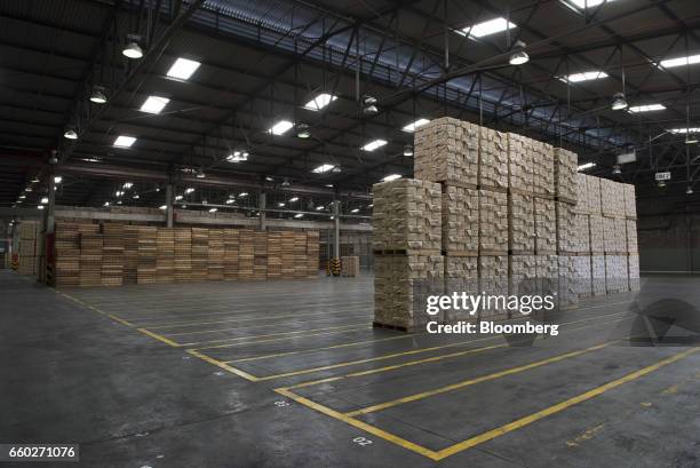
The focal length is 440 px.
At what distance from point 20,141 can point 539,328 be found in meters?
24.0

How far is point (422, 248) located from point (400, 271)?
24.4 inches

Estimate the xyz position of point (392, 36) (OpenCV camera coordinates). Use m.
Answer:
(1.32, -6.10, 13.51)

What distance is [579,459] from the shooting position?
3084mm

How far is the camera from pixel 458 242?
354 inches

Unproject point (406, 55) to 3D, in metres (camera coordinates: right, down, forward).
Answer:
(1.96, -6.17, 15.16)

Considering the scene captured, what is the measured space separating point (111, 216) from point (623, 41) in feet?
83.5

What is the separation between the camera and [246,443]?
336 cm

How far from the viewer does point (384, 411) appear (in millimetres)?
4043

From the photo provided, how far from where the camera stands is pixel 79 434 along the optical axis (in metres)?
3.54

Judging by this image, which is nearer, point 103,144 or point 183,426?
point 183,426

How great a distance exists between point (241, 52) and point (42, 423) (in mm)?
12713

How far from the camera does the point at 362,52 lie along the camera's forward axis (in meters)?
14.8

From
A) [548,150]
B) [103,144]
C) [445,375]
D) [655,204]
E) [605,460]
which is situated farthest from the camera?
[655,204]

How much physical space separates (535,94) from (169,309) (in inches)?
632

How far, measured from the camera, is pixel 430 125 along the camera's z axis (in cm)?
927

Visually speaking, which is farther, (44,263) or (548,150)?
(44,263)

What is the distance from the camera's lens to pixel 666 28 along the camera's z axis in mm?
12555

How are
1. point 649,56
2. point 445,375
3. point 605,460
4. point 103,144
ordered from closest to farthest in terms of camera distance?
point 605,460, point 445,375, point 649,56, point 103,144

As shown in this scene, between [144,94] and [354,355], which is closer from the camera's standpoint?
[354,355]

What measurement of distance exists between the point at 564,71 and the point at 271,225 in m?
20.9

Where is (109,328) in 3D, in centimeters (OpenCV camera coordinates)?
(-474, 187, 862)

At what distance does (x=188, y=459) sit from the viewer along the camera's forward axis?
309cm
